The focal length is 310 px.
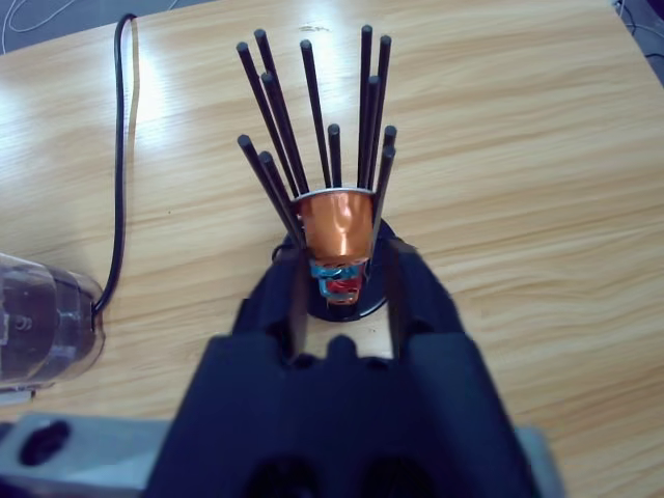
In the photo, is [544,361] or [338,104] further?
[338,104]

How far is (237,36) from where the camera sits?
13.95 inches

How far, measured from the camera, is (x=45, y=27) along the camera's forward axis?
137.2cm

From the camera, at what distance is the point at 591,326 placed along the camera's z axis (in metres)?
0.265

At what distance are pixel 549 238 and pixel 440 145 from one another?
5.38 inches

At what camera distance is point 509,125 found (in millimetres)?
319

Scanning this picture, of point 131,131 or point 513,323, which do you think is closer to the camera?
point 513,323

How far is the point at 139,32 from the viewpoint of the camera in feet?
1.179

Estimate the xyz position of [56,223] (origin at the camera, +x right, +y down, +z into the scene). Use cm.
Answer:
(-28.0, -4.0, 29.9)

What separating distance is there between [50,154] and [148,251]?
16.9 centimetres

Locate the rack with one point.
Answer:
(323, 157)

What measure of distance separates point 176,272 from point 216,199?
3.10 inches

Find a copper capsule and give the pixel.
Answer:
(334,223)

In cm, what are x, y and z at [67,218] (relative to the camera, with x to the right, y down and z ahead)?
(-26.9, -4.5, 30.0)

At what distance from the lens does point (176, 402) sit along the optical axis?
10.05 inches

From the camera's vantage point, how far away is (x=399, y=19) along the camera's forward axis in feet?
1.173

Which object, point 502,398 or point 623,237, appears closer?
point 502,398

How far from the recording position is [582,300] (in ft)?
0.890
